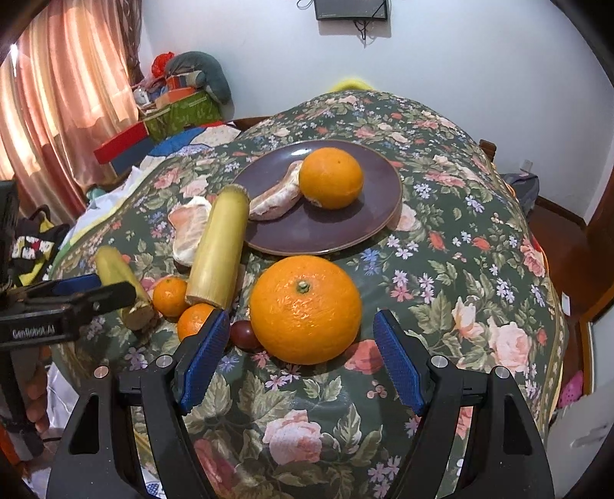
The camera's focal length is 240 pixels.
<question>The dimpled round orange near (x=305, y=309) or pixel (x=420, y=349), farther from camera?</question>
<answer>the dimpled round orange near (x=305, y=309)</answer>
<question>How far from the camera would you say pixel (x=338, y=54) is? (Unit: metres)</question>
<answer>0.998 m</answer>
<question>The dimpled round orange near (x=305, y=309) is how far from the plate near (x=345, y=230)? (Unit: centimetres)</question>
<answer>11.5 cm</answer>
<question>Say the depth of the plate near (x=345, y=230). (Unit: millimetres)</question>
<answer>212 mm</answer>
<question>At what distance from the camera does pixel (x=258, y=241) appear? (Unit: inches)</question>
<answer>8.4 in</answer>
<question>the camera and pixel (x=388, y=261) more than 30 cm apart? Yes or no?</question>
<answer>no</answer>
